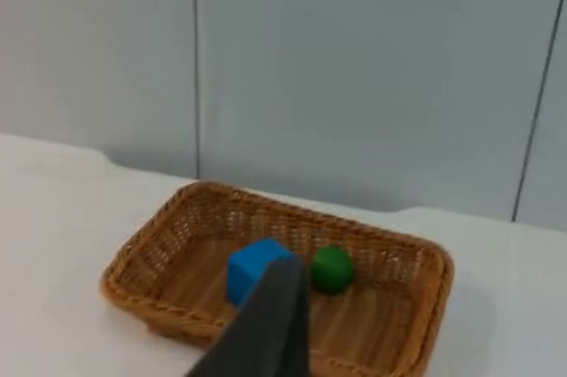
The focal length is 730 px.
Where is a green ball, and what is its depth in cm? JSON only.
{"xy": [333, 263], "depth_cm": 71.6}
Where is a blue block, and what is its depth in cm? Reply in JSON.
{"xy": [248, 263], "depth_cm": 67.4}
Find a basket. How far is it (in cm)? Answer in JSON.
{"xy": [375, 329], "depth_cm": 69.1}
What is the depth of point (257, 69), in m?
0.87
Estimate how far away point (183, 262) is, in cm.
75.5
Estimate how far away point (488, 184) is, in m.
0.88
